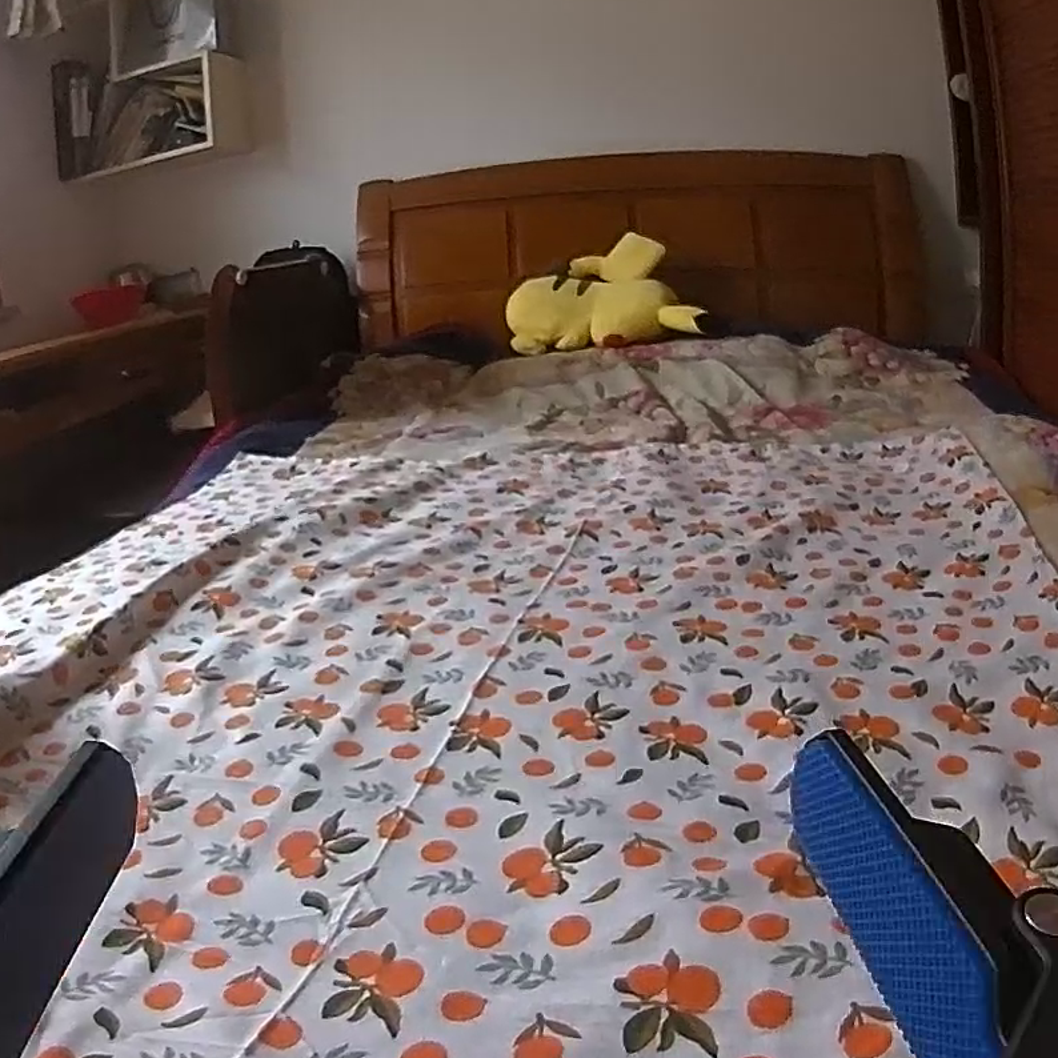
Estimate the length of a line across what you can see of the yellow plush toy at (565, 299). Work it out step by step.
Physical size ≈ 37.9 cm
Edges: (507, 310), (663, 282)
Apparent size = sqrt((663 - 507)^2 + (310 - 282)^2) = 158 px
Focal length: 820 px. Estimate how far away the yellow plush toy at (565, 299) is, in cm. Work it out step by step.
Depth = focal length * physical size / apparent size = 820 * 37.9 / 158 = 196.7 cm
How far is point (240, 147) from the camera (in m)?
2.17
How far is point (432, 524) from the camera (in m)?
1.01
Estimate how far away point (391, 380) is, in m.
1.86
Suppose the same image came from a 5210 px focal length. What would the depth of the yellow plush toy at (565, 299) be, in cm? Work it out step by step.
Depth = focal length * physical size / apparent size = 5210 * 37.9 / 158 = 1249.7 cm
